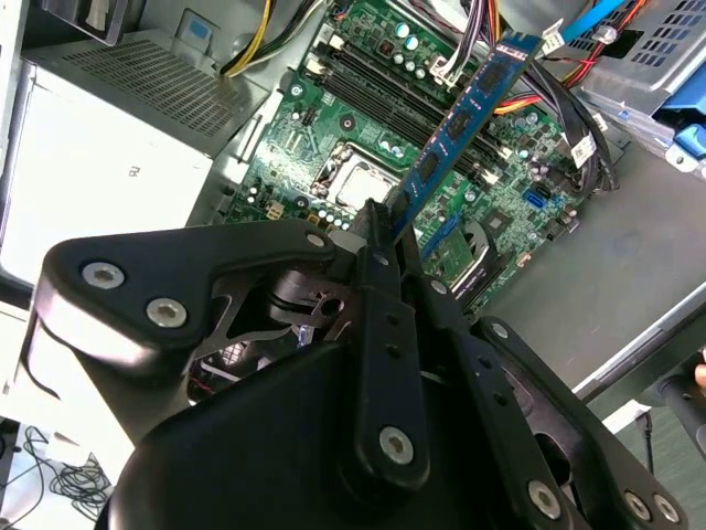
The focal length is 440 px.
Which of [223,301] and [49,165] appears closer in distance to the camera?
[223,301]

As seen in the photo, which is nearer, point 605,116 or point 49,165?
point 49,165

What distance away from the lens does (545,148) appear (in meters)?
0.328

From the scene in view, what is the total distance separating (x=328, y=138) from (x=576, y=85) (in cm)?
16.8

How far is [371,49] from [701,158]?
0.665ft

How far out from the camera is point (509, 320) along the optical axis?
373mm

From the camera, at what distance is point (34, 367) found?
0.077 m

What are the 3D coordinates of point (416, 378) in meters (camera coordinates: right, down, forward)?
(0.012, 0.022, 0.081)

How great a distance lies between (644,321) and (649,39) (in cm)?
15.6

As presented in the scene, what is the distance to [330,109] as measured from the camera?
1.046ft

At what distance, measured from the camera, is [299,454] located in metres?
0.064

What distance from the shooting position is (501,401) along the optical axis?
0.285 feet

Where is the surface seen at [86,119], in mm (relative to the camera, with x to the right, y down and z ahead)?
(-113, -61, 185)

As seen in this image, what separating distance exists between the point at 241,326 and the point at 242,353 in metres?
0.194

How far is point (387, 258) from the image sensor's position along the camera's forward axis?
0.126 m

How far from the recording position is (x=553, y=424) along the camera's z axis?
0.100 m

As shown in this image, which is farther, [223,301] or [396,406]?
[223,301]

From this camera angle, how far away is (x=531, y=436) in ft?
0.262

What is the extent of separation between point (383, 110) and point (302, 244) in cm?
23.1

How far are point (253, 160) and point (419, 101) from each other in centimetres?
13.4

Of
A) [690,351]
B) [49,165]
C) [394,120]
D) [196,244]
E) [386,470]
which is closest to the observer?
[386,470]

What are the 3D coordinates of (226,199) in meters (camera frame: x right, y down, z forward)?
(-0.105, -0.052, 0.366)

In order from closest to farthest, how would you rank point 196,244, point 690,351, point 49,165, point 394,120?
1. point 196,244
2. point 49,165
3. point 690,351
4. point 394,120
